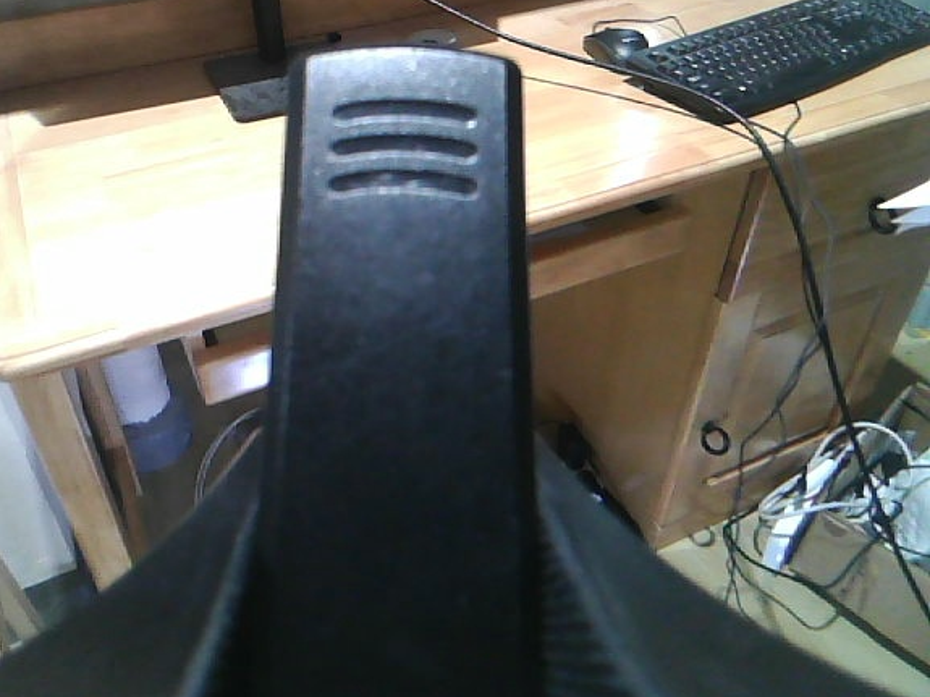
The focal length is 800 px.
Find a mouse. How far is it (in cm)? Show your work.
Position in the image: (608, 46)
Edges: (583, 46), (647, 46)
Size in pixels = 647 − 583 = 64 px
Physical size ≈ 8.1 cm
Depth = focal length × physical size ÷ size in pixels = 800 × 8.1 ÷ 64 = 101.2 cm
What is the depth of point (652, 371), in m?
1.164
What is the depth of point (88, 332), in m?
0.610
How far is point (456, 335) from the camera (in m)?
0.096
